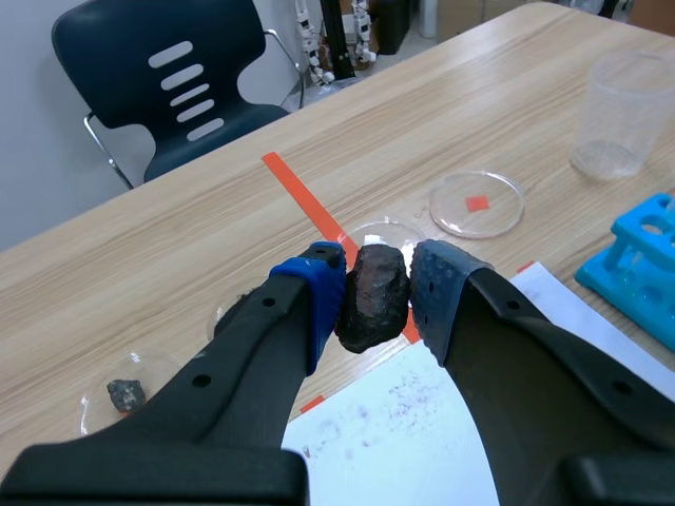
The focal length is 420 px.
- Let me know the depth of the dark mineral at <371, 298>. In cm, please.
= 13.6
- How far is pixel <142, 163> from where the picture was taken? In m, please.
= 1.141
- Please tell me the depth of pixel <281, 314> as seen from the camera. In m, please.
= 0.097
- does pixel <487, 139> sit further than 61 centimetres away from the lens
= no
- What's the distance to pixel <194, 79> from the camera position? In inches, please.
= 39.8
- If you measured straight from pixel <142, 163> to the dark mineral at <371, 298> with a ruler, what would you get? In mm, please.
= 1183
